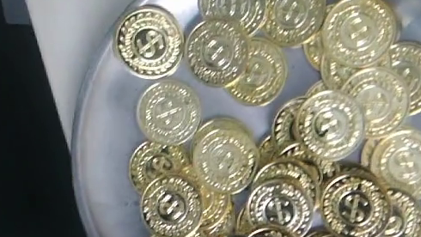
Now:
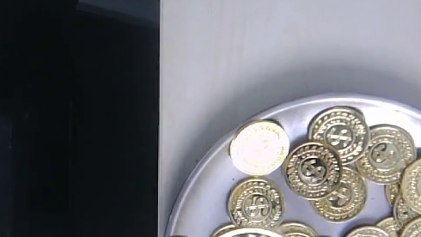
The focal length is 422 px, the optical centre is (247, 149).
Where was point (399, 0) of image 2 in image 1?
out of view
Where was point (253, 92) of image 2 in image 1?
out of view
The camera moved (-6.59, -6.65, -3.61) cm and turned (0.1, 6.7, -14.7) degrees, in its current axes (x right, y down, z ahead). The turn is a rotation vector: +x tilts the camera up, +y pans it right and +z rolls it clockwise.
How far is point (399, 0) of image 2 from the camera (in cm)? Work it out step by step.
Match in image 1: out of view, so can't triangulate
Depth by eye ≈ 24.5 cm
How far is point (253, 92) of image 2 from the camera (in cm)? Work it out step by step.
Match in image 1: out of view, so can't triangulate
Depth by eye ≈ 24.9 cm
